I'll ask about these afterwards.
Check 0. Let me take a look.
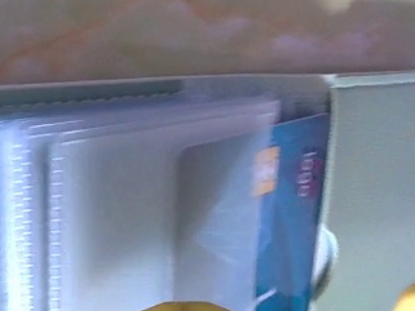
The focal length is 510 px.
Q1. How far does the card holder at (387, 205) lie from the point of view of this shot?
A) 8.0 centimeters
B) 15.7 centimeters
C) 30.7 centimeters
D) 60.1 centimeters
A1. B

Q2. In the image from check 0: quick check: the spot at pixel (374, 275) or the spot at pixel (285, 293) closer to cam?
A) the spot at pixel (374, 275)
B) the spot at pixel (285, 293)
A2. B

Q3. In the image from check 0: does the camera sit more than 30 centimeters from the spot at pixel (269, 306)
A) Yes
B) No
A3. B

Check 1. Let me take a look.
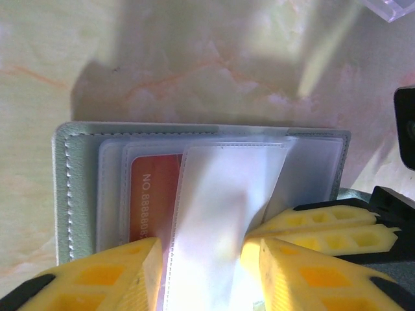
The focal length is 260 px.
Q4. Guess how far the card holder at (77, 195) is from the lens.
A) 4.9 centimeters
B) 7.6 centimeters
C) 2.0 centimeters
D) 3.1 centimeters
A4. B

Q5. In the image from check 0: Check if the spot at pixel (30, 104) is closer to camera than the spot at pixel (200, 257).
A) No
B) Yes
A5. B

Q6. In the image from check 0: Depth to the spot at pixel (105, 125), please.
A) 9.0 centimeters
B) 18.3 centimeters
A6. A

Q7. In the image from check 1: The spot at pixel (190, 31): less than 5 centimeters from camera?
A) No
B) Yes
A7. A

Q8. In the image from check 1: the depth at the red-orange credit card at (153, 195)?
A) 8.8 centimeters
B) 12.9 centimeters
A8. A

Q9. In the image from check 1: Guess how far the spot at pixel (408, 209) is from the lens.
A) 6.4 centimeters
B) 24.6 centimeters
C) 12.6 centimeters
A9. C

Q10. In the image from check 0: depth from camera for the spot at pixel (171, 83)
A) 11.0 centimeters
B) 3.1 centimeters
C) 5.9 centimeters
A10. A

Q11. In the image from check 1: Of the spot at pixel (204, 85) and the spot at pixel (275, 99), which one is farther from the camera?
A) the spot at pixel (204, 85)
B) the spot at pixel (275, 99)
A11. B

